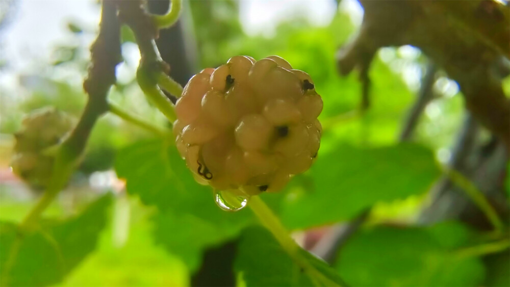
I'm about to grab the unripe mulberry near (249, 124). How wide is it?
=> 1.3 cm
Is the green leaf near (359, 182) nearer the camera than the thin twig near (135, 120), or is it the reverse?
=> the thin twig
Find the depth of the unripe mulberry near (249, 124).
=> 5.7 cm
